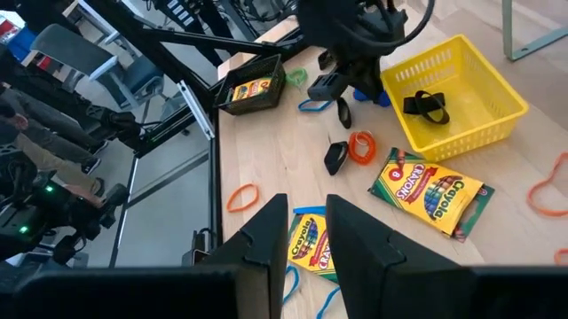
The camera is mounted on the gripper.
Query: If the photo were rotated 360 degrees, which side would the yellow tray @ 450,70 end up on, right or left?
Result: right
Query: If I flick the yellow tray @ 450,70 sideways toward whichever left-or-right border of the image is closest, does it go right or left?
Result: right
